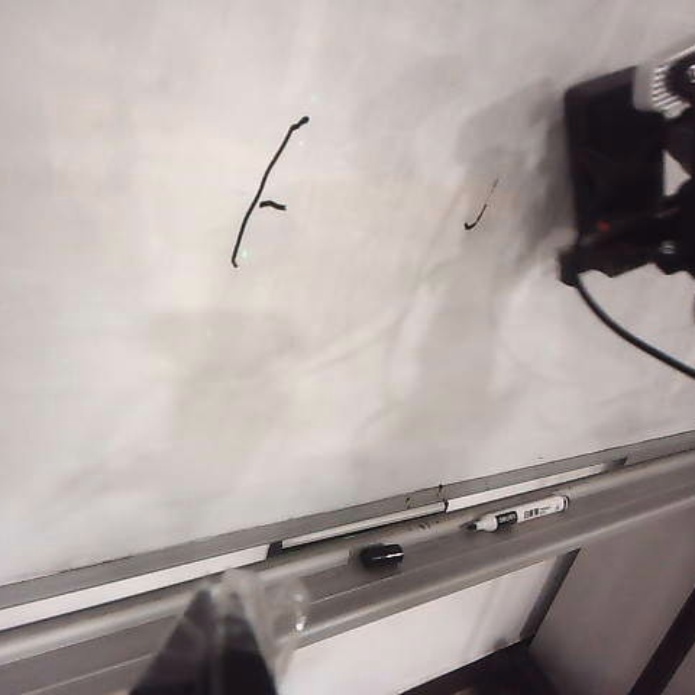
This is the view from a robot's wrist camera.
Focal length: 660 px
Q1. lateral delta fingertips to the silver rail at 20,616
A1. 6 inches to the left, more or less.

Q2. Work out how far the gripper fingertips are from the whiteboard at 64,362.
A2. Estimated at 10 inches.

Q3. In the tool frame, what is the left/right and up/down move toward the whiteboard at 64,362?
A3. Shift 4 inches to the left and 4 inches down.

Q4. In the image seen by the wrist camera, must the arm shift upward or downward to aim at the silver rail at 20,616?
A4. The answer is down.

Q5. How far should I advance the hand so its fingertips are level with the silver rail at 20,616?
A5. The silver rail at 20,616 is 8 inches ahead.

